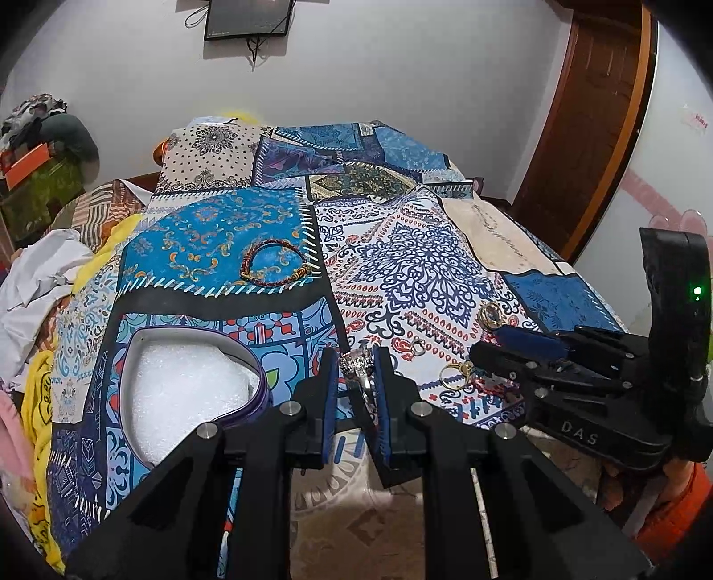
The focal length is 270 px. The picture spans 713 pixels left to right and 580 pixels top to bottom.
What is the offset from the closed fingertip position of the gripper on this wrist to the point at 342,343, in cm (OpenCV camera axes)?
(-0.9, 0.2, 4.9)

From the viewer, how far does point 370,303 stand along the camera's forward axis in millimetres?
197

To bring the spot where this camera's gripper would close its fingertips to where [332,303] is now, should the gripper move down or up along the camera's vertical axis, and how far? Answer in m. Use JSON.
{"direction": "up", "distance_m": 0.023}

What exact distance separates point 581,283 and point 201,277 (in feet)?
1.588

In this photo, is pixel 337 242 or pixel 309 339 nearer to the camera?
pixel 309 339

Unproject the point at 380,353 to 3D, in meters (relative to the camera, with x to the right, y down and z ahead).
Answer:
(0.010, 0.028, 0.116)

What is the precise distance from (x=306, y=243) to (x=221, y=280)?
9.8cm

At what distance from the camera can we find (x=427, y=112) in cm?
137.5

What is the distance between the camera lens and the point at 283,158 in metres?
0.581

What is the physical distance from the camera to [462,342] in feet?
0.594

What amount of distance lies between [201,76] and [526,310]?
1553 mm

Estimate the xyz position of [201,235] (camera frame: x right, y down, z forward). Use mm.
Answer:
(-175, -59, 268)

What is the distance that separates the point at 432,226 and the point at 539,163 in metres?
2.065

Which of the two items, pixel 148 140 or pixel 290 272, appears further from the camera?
pixel 148 140

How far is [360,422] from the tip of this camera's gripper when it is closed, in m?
0.035

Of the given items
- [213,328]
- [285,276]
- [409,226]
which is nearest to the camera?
[213,328]

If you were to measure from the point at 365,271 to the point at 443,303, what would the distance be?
73 millimetres

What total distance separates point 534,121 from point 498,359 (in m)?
2.327

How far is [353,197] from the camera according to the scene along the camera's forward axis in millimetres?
356

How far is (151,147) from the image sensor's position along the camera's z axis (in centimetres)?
102.1

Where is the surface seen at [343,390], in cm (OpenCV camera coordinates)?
(-0.8, 5.9, 14.9)

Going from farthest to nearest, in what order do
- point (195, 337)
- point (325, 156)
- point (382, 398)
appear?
point (325, 156) → point (195, 337) → point (382, 398)

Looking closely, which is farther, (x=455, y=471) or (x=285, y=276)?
(x=285, y=276)

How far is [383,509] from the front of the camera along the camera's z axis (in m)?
0.096

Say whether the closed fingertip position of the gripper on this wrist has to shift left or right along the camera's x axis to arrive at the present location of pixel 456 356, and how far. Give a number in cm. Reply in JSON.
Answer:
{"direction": "right", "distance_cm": 6.7}

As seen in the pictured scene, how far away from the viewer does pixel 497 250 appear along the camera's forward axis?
0.320 m

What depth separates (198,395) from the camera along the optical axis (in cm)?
13.6
